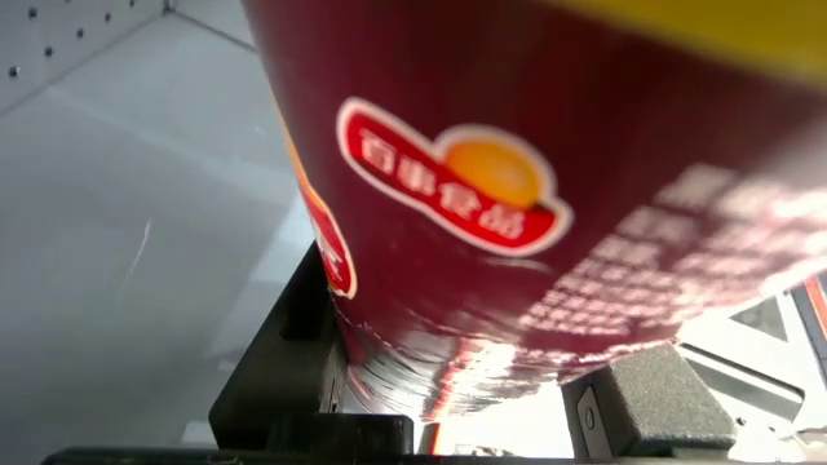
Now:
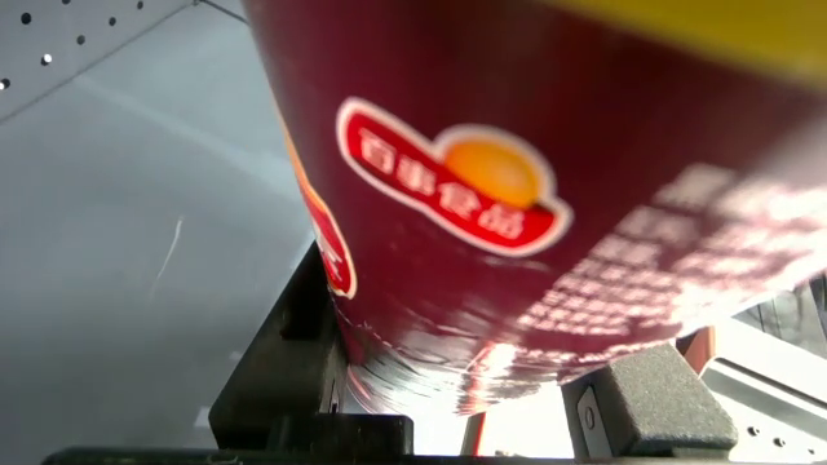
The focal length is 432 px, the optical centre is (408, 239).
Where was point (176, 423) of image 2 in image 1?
[155, 426]
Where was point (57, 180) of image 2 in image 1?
[28, 192]
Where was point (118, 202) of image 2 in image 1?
[91, 212]
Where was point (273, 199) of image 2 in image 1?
[247, 205]
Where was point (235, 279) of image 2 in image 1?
[211, 284]
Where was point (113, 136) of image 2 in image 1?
[84, 147]
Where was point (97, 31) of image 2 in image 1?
[64, 44]
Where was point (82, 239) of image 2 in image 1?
[55, 250]
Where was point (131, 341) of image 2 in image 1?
[107, 348]
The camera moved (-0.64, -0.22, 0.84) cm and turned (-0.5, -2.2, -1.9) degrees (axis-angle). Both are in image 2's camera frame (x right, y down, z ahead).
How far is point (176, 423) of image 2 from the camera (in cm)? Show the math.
In image 1: (155, 426)
Lens distortion: small
Without the rotation = (155, 426) rotated by (0.5, 2.2, 1.9) degrees = (172, 410)
Disparity in y = 410 - 423 = -13 px
Pixels from centre = 410 - 239 = 171 px
Depth = (focal length * move down - pixels from centre * move ahead) / disparity = (432 * (-0.22) - 171 * 0.84) / (-13) = (-95.04 - 143.64) / (-13) = -238.68 / (-13) = 18.4 cm
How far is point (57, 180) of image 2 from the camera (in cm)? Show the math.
In image 1: (28, 192)
Lens distortion: small
Without the rotation = (28, 192) rotated by (0.5, 2.2, 1.9) degrees = (58, 178)
Disparity in y = 178 - 180 = -2 px, too small to triangulate
Estimated depth ~ 21.2 cm
